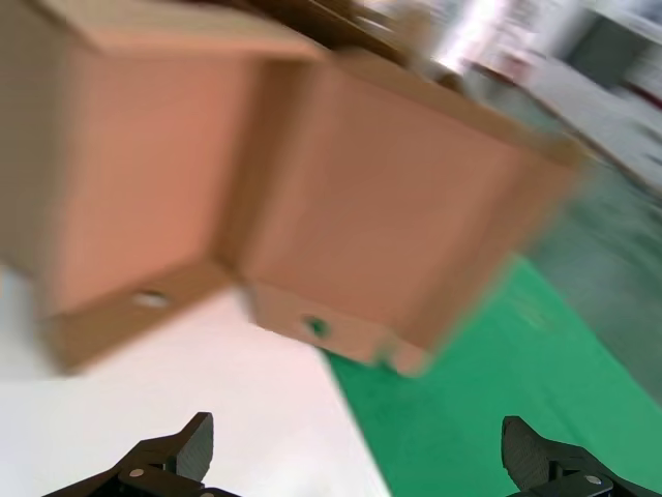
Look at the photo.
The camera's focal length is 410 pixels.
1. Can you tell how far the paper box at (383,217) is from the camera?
14.1 in.
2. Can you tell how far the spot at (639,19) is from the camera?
206.6 in.
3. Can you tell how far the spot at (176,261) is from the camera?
15.8 in.
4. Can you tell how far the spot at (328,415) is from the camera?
14.6 in.
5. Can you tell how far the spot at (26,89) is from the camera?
9.1 in.
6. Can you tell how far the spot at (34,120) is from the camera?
9.5 in.
